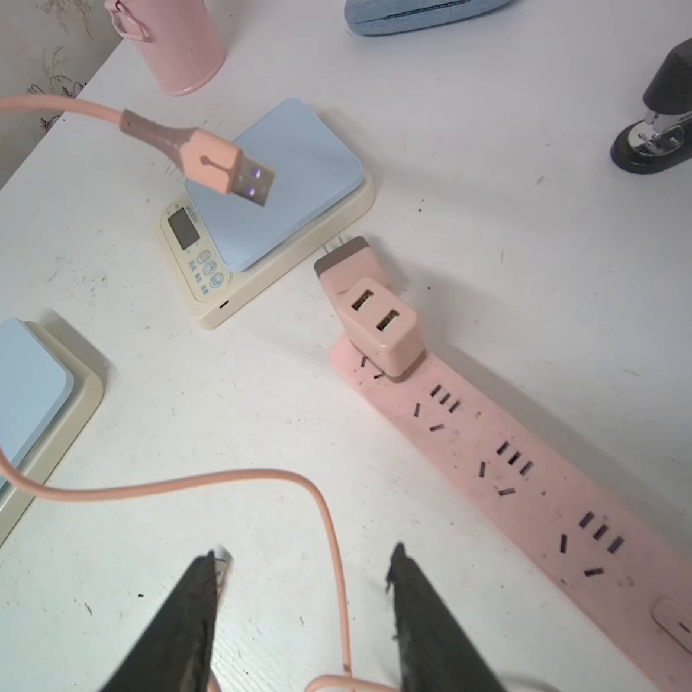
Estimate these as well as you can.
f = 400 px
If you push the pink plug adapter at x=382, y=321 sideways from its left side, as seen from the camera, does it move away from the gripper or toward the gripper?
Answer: away from the gripper
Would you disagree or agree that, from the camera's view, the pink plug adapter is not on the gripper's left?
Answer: agree
